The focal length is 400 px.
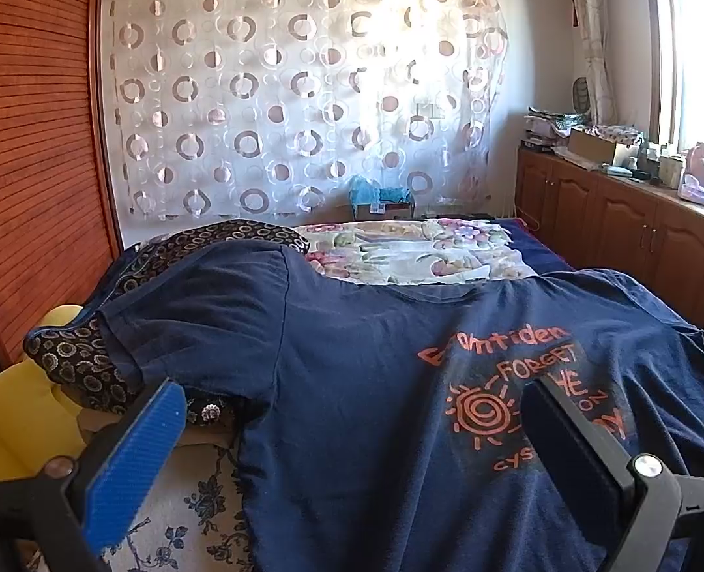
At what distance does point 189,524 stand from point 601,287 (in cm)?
54.9

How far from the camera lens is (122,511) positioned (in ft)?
0.222

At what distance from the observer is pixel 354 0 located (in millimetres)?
1708

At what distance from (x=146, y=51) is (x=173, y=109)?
1.243 ft

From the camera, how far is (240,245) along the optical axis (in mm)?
387

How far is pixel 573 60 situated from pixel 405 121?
48.19 inches

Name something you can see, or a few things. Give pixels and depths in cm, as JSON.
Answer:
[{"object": "blue-flowered sheet", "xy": [175, 550], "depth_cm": 20.3}, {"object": "floral quilt", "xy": [410, 250], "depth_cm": 134.1}, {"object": "patterned dark cushion", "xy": [77, 354], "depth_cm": 25.2}, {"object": "navy T-shirt", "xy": [358, 419], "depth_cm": 30.9}]

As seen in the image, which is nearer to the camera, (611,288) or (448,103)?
(611,288)

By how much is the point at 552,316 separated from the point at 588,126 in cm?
190.7

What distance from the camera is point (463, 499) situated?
0.775 ft

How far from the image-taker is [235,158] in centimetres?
199.8

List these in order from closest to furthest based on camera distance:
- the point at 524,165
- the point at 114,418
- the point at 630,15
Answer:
1. the point at 114,418
2. the point at 630,15
3. the point at 524,165

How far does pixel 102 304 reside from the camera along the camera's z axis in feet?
1.016

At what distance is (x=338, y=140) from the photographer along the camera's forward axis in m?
2.044

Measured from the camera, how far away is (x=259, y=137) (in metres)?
1.974

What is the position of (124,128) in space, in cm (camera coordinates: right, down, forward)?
(-124.5, -84.4, 181.3)

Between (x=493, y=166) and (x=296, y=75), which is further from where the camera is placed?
(x=493, y=166)

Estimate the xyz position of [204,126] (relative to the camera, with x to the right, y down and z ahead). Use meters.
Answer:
(-0.782, -0.830, 1.896)
